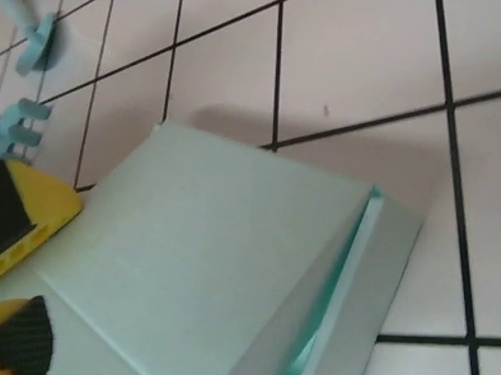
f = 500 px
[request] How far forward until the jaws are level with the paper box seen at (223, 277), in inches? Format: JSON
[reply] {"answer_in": 3.0}
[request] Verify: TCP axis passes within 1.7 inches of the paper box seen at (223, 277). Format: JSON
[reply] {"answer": false}
